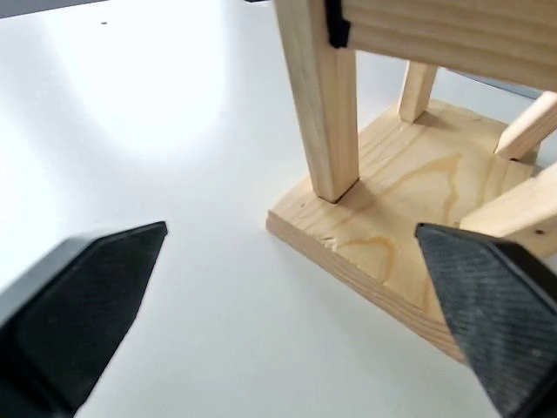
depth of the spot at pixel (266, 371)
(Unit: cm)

13.3

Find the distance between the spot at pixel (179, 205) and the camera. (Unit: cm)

20.1

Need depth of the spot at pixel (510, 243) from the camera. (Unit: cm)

6.3

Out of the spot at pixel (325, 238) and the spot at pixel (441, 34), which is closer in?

spot at pixel (441, 34)

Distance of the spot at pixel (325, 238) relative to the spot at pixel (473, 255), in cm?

9.4

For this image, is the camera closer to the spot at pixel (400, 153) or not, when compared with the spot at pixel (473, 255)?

no

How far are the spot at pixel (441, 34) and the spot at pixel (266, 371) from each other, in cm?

15.5

